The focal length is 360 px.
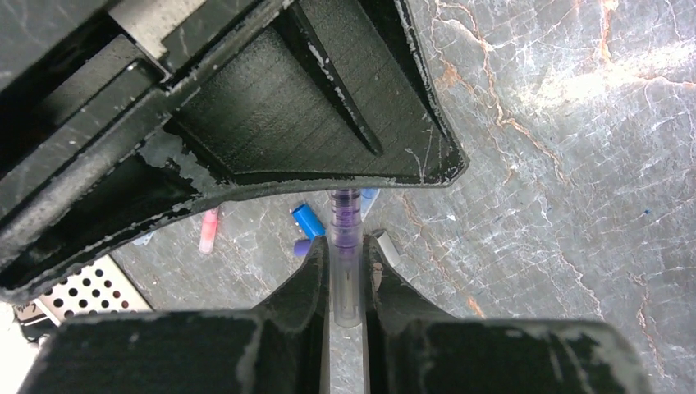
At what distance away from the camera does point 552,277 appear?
0.278 m

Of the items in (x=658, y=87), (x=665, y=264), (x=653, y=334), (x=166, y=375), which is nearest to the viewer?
(x=166, y=375)

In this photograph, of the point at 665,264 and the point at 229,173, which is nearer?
the point at 229,173

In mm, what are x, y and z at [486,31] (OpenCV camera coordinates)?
(81, -102, 216)

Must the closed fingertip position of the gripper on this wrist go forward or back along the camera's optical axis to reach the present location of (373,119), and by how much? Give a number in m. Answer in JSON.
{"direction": "back", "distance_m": 0.049}

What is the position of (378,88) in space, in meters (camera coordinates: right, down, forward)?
(0.007, -0.030, 0.098)

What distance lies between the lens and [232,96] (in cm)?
8.1

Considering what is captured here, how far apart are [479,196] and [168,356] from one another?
256 mm

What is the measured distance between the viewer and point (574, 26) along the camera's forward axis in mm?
204

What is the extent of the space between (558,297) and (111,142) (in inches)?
12.51

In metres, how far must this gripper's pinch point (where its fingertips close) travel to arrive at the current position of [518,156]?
0.157

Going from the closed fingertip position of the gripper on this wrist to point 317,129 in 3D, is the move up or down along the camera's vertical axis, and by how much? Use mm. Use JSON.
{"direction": "up", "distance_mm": 37}

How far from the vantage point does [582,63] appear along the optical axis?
0.694ft

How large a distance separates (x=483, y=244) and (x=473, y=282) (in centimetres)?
3.9

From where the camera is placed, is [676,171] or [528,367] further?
[676,171]

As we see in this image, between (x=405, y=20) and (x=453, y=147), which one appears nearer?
(x=405, y=20)

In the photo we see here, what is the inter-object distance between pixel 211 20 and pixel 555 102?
0.228 metres

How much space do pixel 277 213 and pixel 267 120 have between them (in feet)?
0.770

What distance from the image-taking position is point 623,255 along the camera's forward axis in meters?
0.256

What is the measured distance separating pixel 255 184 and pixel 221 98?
0.021 m

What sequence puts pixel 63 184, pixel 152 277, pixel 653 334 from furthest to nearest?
pixel 152 277
pixel 653 334
pixel 63 184

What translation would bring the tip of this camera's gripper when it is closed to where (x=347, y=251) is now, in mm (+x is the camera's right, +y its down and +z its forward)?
(0, 0, -29)

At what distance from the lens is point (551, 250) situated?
0.268m

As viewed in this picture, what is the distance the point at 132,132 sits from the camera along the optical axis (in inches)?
2.43

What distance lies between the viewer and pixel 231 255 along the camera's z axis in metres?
0.351

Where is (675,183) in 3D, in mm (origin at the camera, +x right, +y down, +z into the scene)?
(208, -9, 228)

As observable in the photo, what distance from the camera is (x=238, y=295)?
37.4 cm
